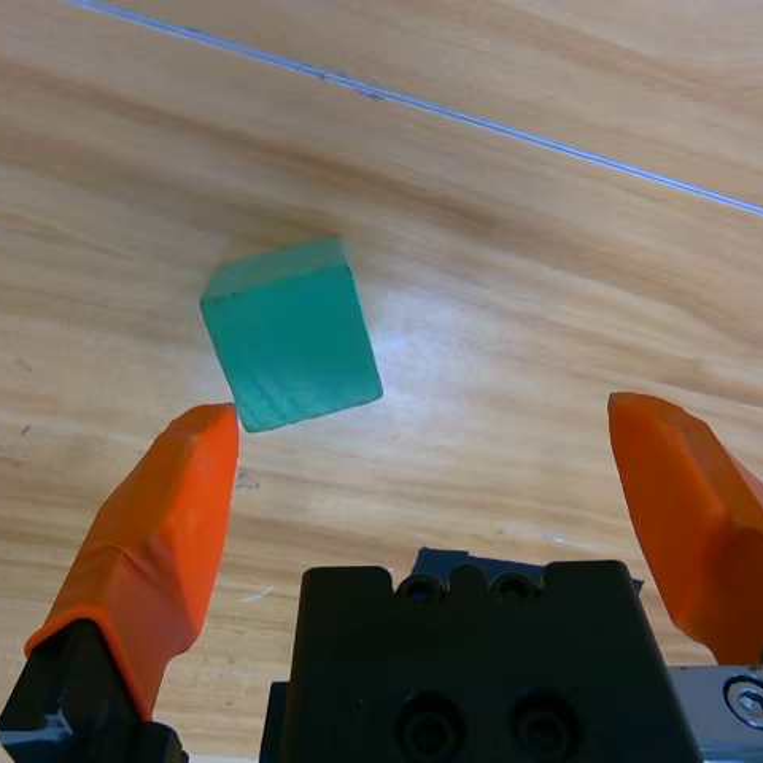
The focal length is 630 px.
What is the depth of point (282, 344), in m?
0.167
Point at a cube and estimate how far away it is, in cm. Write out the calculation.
Pixel: (290, 334)
Edge pixels: (216, 355), (363, 316)
Apparent size = √((363 - 216)² + (355 - 316)²) = 152 px
Physical size ≈ 4.0 cm
Depth = focal length · physical size / apparent size = 630 · 4.0 / 152 = 16.6 cm
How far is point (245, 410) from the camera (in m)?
0.173
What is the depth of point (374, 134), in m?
0.186
